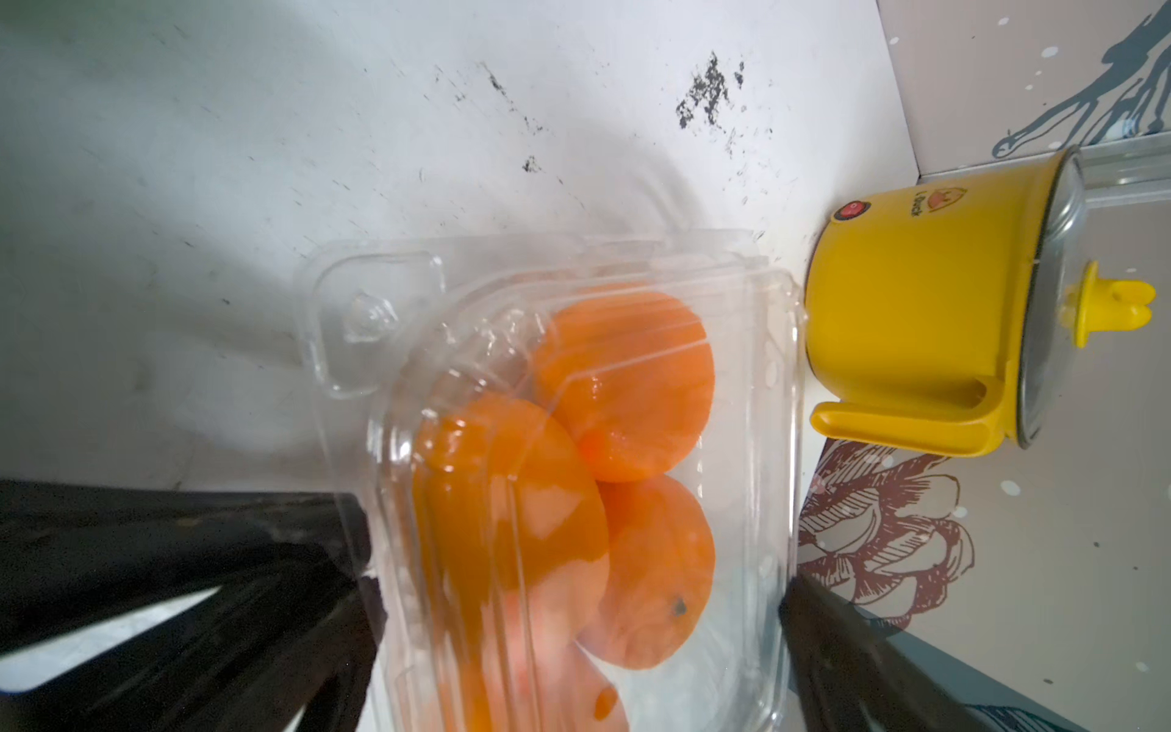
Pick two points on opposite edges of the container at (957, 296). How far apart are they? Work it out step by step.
Physical size: about 15.7 cm
Edges: (943, 180), (1002, 441)
Size in pixels = sqrt((1002 - 943)^2 + (441 - 180)^2) = 268 px
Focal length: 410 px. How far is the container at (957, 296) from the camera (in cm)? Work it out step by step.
Depth = focal length * physical size / size in pixels = 410 * 15.7 / 268 = 24.0 cm
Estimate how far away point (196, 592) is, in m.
0.069
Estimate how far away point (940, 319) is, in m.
0.240
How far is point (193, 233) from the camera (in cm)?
11.0
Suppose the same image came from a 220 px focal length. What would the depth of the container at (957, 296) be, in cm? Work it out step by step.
Depth = focal length * physical size / size in pixels = 220 * 15.7 / 268 = 12.9 cm
